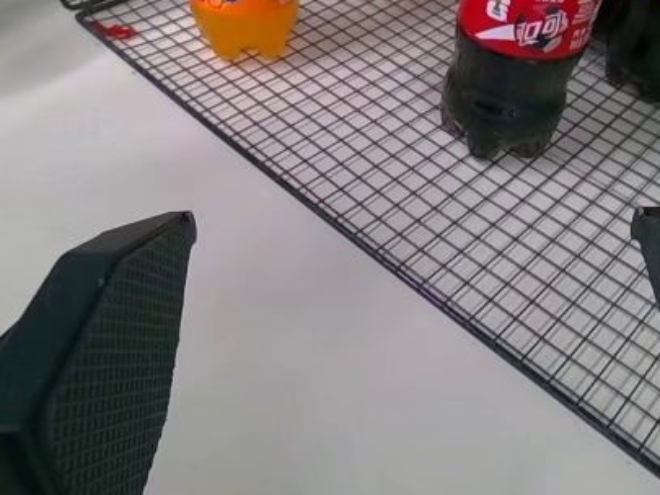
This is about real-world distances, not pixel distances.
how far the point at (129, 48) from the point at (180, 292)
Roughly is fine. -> They're about 32 centimeters apart.
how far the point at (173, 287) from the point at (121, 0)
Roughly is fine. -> They're about 37 centimeters apart.
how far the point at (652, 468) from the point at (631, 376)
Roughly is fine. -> They're about 4 centimeters apart.
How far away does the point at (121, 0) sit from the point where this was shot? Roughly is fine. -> I'd estimate 41 centimeters.
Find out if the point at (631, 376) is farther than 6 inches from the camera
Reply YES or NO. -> YES
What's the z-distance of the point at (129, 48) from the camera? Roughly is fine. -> Close to 37 centimeters.
